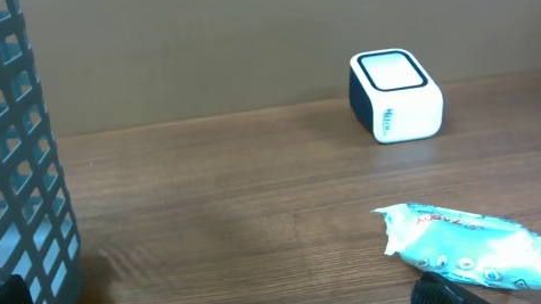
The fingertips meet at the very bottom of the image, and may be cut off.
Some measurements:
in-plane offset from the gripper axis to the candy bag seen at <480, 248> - right: 19.2 cm and down: 10.5 cm
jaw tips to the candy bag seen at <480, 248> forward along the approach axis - 14.8 cm
